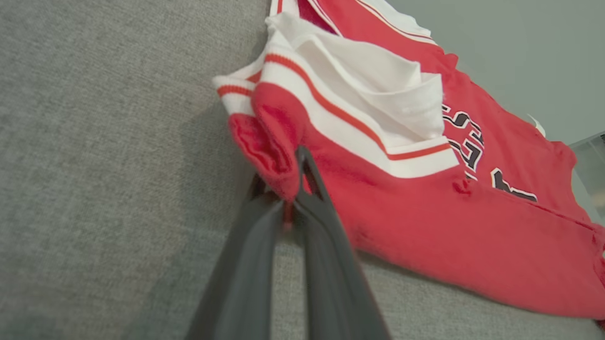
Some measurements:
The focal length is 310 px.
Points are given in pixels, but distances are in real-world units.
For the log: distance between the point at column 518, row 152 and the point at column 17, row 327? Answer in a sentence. The distance from the point at column 518, row 152 to the point at column 17, row 327 is 35.9 centimetres.
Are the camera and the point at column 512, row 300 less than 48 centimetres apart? yep
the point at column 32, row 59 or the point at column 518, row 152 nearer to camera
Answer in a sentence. In this photo, of the point at column 32, row 59 and the point at column 518, row 152, the one closer to the camera is the point at column 32, row 59.
